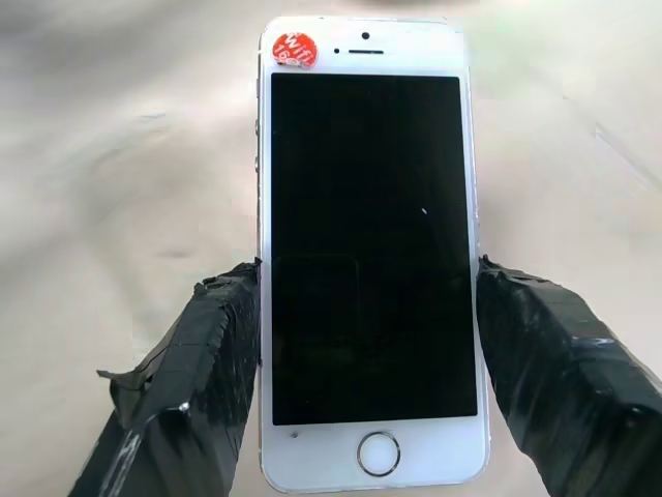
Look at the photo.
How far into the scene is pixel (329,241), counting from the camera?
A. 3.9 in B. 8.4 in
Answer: A
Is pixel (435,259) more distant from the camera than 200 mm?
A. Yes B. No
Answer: B
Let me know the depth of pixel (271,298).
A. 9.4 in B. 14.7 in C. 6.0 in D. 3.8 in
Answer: D
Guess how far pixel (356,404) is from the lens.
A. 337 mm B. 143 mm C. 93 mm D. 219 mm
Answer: C
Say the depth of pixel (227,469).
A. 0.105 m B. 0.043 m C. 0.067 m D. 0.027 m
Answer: C
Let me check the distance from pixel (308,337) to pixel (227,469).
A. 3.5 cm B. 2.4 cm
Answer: A
